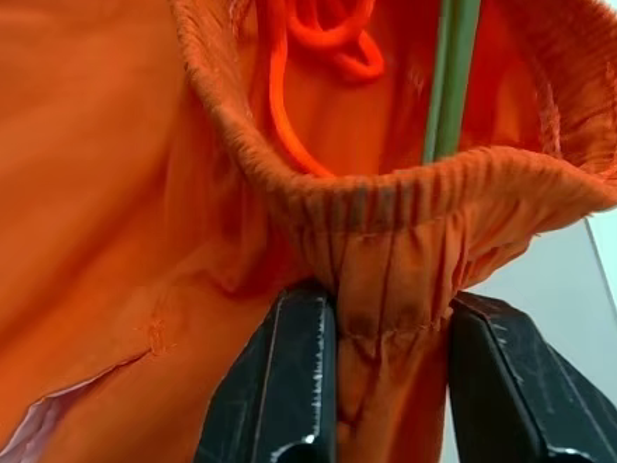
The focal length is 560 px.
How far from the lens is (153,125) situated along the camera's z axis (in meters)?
0.170

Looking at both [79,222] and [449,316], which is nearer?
[449,316]

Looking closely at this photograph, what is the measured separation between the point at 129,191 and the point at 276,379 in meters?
0.112

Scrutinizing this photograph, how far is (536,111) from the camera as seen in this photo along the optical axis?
119mm

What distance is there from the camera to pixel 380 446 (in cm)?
8.7

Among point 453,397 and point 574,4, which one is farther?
point 574,4

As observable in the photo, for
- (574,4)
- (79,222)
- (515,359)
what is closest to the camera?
(515,359)

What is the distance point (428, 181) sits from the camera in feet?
0.231

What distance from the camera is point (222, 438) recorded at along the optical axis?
0.062m

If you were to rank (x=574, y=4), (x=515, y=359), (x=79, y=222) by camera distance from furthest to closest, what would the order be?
1. (x=79, y=222)
2. (x=574, y=4)
3. (x=515, y=359)

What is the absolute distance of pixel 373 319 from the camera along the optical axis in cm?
7.9

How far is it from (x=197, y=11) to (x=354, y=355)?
7.3 cm

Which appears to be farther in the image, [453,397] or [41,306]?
[41,306]

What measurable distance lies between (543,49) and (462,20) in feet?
0.085

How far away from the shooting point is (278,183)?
7.5 centimetres

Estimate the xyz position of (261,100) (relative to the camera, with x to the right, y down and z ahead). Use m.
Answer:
(-0.011, -0.032, 0.140)

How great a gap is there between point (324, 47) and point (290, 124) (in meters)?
0.021

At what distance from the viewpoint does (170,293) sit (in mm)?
144

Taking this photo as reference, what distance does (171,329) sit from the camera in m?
0.135

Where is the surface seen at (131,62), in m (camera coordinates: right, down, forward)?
(-0.055, -0.052, 0.179)

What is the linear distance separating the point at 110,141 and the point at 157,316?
0.195 ft

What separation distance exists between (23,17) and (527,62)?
14.7cm

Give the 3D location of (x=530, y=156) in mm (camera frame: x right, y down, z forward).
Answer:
(30, -10, 74)
